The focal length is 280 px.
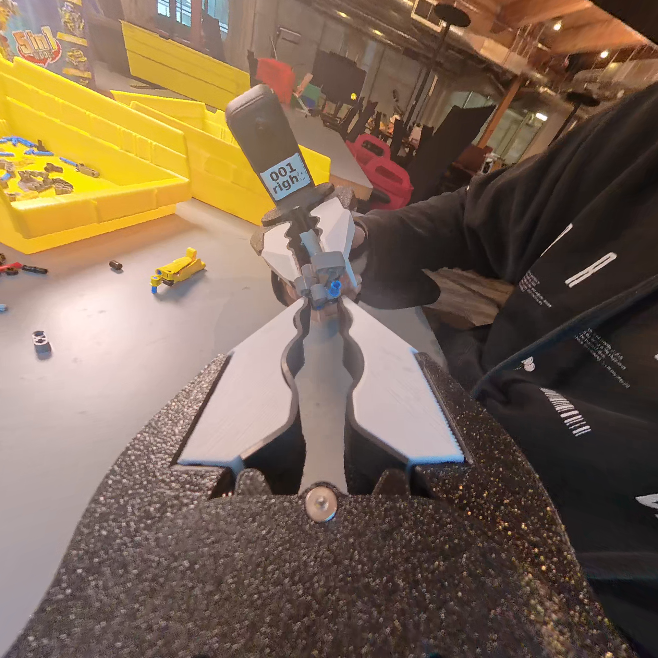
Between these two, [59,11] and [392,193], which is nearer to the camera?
[59,11]

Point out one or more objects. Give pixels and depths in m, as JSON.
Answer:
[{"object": "grey connector", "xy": [42, 341], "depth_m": 0.194}, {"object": "small yellow model", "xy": [178, 268], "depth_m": 0.277}, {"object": "black pin", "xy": [116, 265], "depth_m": 0.273}, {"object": "grey table", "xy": [124, 356], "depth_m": 0.212}, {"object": "small grey toy-brick assembly", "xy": [326, 274], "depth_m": 0.138}]

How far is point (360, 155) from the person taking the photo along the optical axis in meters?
1.152

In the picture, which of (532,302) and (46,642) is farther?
(532,302)

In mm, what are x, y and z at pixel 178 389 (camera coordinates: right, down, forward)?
(-112, 45, 206)

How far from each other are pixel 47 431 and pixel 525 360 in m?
0.336

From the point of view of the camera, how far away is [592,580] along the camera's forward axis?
6.47 inches

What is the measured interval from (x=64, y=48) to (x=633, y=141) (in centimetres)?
75.8

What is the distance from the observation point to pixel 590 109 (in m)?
4.218

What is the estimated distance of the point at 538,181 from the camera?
11.62 inches

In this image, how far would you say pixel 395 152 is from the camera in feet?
14.234

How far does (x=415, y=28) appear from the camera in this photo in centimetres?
423.9

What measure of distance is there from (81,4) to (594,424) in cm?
82.9

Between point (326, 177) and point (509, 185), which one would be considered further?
point (326, 177)

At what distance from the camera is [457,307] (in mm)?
2162

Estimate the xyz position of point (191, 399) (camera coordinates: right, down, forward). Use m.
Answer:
(-0.039, 0.020, 0.078)

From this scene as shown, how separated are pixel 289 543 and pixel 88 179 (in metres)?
0.537

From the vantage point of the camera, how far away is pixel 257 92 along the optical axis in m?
0.209
